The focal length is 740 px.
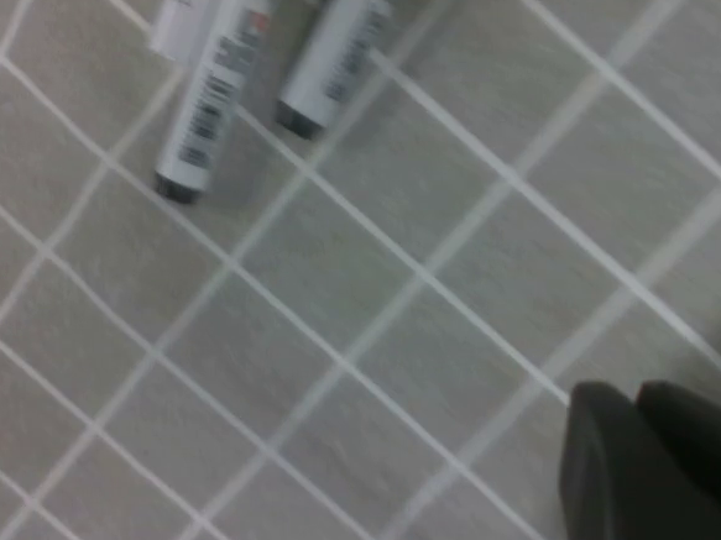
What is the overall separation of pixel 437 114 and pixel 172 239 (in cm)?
9.0

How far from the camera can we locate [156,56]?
22.4 cm

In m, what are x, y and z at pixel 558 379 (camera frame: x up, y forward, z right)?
(-0.033, 0.226, 0.059)

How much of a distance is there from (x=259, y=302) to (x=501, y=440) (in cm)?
8.6

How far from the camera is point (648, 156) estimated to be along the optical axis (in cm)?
21.3

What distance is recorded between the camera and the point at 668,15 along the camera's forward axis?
8.13 inches

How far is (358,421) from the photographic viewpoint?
23.6 cm

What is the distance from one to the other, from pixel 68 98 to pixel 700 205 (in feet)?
0.616

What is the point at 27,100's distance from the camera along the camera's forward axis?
0.230 meters

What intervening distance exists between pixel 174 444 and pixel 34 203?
9.0cm

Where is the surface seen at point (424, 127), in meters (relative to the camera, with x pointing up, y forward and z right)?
(0.041, 0.219, 0.019)

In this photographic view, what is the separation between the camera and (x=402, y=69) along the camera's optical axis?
0.216 meters

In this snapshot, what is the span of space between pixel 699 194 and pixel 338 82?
106 mm

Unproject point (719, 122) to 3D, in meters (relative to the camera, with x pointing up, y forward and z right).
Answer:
(0.040, 0.210, 0.098)

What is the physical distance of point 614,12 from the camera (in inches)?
8.18

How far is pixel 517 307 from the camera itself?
224 mm

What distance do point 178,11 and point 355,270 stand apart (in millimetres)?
89

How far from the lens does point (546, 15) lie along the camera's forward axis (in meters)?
0.210
